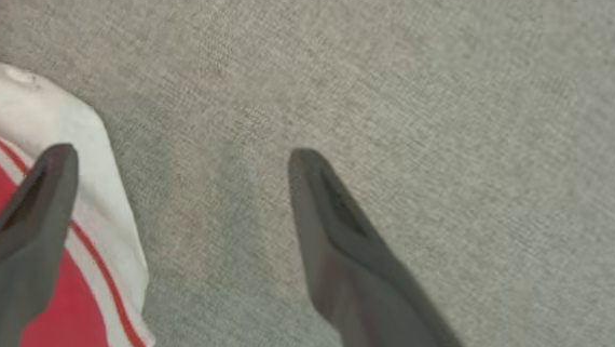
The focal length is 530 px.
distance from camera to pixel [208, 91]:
16 centimeters
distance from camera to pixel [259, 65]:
16 centimeters
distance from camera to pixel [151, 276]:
16 centimeters
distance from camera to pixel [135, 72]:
15 centimeters
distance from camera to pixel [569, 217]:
20 centimeters
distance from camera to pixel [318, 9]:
17 centimeters
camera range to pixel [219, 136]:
16 centimeters
